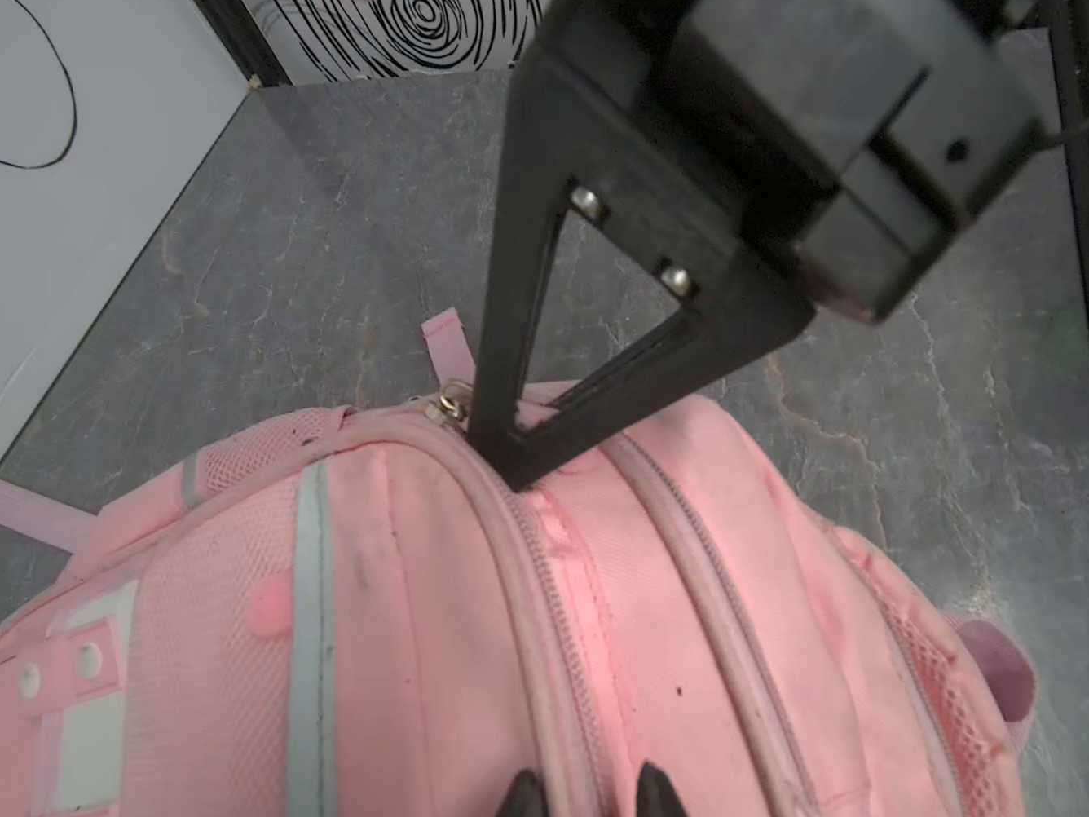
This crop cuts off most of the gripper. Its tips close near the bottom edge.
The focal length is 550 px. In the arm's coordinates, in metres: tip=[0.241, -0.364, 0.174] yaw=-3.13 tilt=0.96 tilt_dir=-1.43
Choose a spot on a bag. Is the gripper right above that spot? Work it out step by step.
Bag: at (231, 745)
Where the gripper would land: (656, 790)
Error right in the picture: about -0.094 m
Error up in the picture: about 0.010 m
Picture right, in the arm's axes = (cos(yaw), sin(yaw)) = (cos(-3.13), sin(-3.13)) = (-1.000, -0.012)
Picture up, in the arm's axes = (-sin(yaw), cos(yaw)) = (0.012, -1.000)
Move = error right * picture right + error up * picture up = -0.094 * (-1.000, -0.012) + 0.010 * (0.012, -1.000) = (0.094, -0.009) m
New position = tip + move = (0.241, -0.364) + (0.094, -0.009) = (0.335, -0.373) m
Length of the move = sqrt(0.094^2 + (-0.009)^2) = 0.094 m
Lined up (within 0.02 m)? 0.094 >= 0.02, so no
